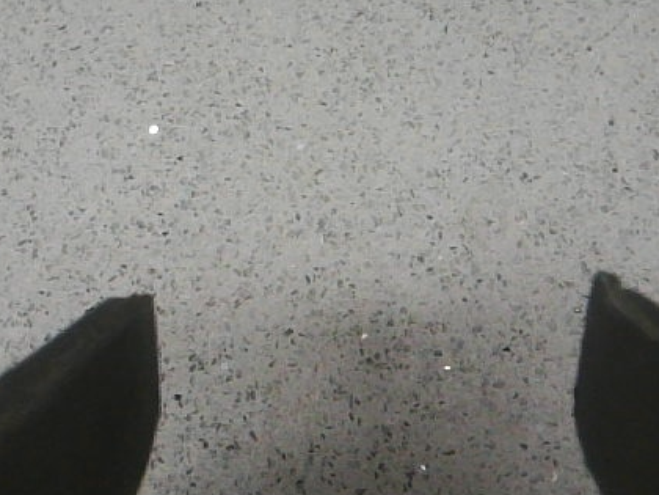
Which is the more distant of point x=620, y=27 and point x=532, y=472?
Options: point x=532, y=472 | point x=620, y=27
point x=620, y=27
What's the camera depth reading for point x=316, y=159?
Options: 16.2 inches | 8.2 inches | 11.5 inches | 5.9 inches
11.5 inches
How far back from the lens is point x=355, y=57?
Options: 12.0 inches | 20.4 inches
12.0 inches
